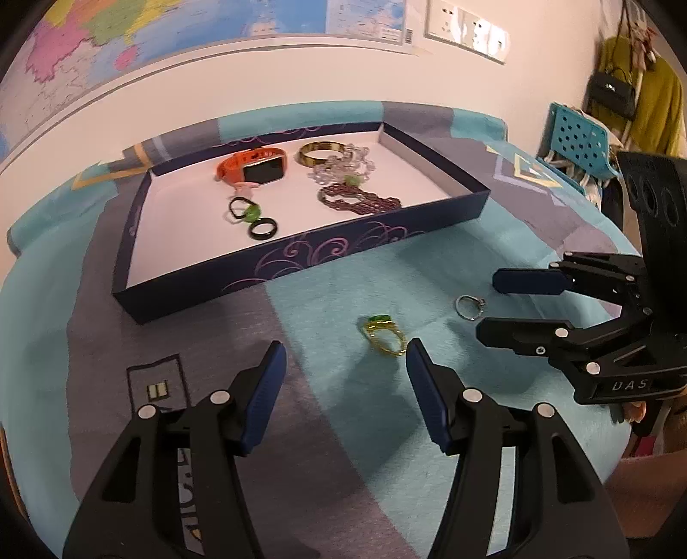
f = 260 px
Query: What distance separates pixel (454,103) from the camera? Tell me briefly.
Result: From the lens, pixel (454,103) is about 41.8 cm away.
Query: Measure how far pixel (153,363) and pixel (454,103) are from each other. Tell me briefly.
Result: A string stretched from pixel (153,363) to pixel (454,103) would measure 60.4 cm.
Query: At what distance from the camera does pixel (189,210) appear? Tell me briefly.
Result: Looking through the camera, pixel (189,210) is about 20.4 cm away.
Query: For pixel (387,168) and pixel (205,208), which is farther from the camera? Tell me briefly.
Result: Comparing how far pixel (387,168) and pixel (205,208) are from the camera, the farther is pixel (387,168).
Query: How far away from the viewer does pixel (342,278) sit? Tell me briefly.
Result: The depth of pixel (342,278) is 16.7 cm.
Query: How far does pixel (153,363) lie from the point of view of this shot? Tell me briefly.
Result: The z-distance from the camera to pixel (153,363) is 11.5 cm.
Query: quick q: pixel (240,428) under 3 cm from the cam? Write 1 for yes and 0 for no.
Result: 0
